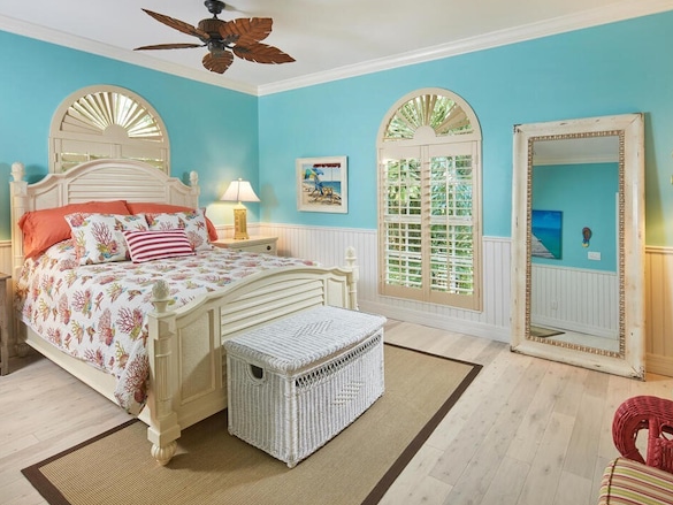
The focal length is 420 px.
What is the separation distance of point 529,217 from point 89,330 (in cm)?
323

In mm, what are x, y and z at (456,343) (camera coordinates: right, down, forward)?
(1057, 802, 3697)

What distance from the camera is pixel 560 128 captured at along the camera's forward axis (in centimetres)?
324

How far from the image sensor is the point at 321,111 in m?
4.80

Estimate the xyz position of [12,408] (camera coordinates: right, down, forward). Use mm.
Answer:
(-1991, 961, 2612)

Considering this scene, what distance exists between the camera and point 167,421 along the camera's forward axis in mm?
2037

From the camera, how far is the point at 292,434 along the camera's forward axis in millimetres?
2007

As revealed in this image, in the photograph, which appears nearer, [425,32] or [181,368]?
[181,368]

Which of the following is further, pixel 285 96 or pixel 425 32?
pixel 285 96

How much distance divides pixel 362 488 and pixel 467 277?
7.96 feet

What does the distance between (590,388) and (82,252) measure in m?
3.65

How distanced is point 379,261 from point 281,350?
2.54 meters

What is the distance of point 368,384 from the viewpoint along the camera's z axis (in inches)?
99.1

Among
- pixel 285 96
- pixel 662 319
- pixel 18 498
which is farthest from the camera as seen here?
pixel 285 96

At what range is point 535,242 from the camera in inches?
134

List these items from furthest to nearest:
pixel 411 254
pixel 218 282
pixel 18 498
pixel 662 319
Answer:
pixel 411 254
pixel 662 319
pixel 218 282
pixel 18 498

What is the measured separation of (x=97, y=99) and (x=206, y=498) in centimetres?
355

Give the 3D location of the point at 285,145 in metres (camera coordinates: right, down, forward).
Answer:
(-0.62, -1.31, 5.17)

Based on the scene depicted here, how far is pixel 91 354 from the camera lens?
7.81 ft

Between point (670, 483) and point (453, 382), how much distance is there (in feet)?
6.09

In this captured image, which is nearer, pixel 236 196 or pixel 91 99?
pixel 91 99

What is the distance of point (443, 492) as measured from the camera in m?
1.84

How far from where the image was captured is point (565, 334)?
130 inches
